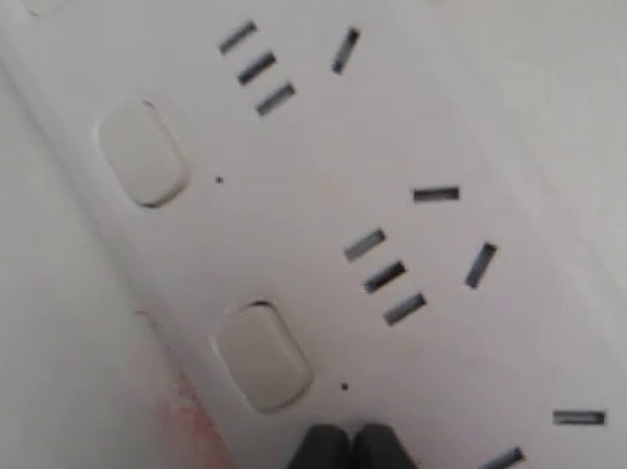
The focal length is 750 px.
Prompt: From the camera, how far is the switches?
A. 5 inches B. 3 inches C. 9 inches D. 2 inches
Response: A

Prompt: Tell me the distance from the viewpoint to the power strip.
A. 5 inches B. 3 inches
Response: A

